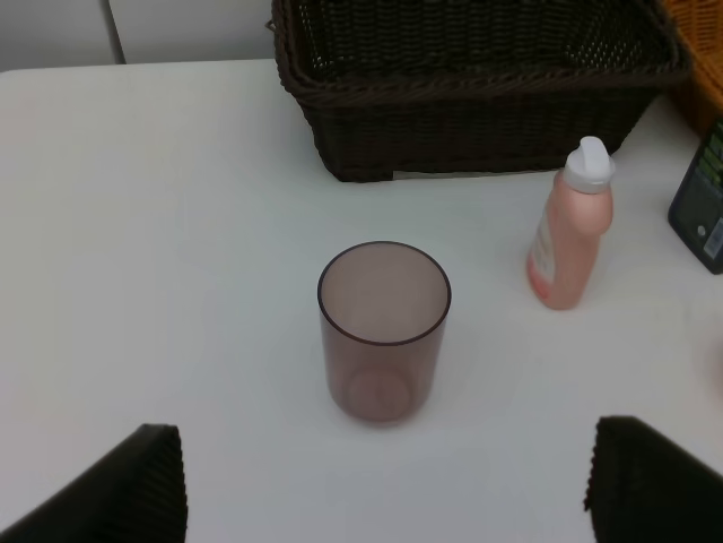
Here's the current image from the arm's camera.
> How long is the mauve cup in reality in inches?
about 4.1 inches
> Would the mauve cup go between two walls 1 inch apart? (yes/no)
no
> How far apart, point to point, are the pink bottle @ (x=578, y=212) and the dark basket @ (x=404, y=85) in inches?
about 5.7 inches
